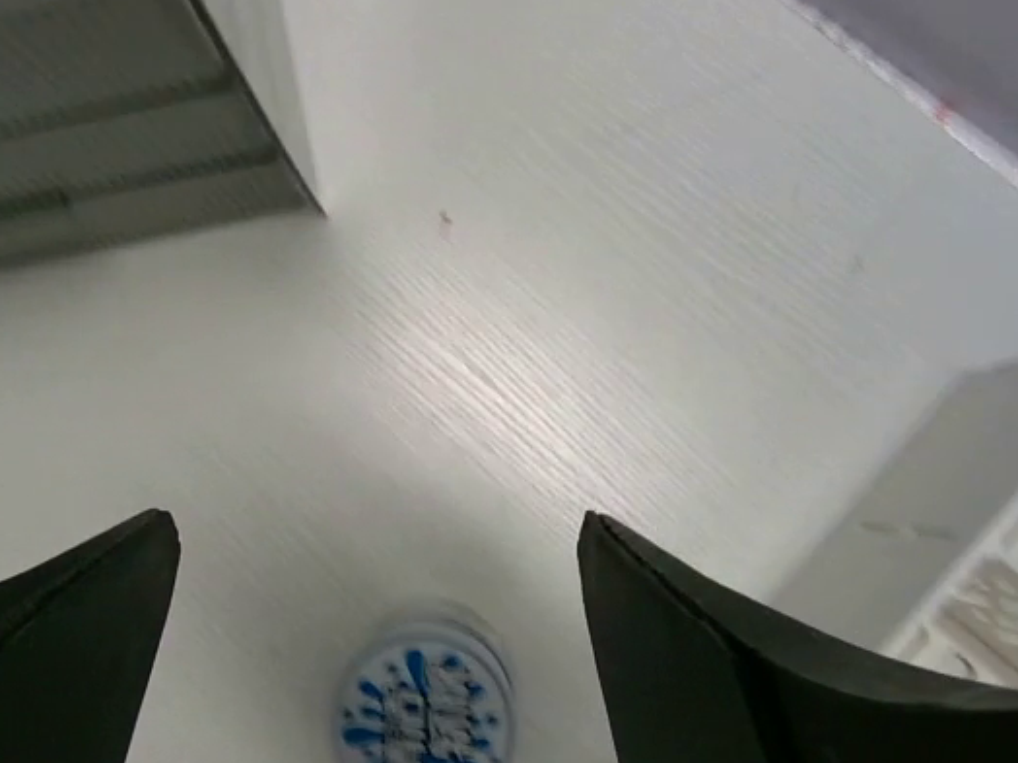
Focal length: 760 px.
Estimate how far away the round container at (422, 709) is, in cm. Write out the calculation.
Actual size: about 6.0 cm
Edge pixels: (335, 715), (513, 715)
Apparent size = 513 - 335 = 178 px
Depth = focal length * actual size / apparent size = 760 * 6.0 / 178 = 25.6 cm
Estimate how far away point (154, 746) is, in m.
0.332
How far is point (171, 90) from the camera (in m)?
0.231
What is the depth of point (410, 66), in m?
0.337
